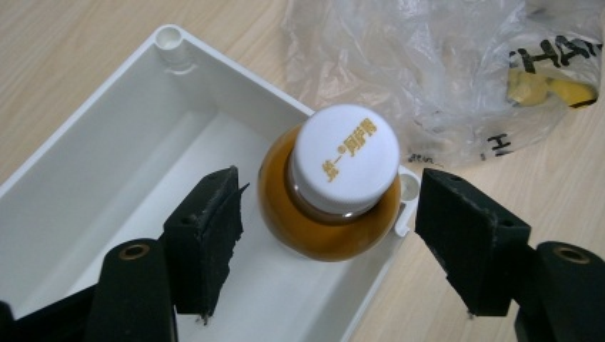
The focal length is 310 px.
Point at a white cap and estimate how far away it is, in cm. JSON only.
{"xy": [346, 153], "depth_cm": 8.6}
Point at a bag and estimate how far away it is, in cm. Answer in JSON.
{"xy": [473, 70], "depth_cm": 24.9}
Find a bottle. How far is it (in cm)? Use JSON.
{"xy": [328, 180], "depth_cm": 8.4}
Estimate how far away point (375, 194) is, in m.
0.085
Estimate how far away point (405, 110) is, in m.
0.222
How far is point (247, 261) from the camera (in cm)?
23.8
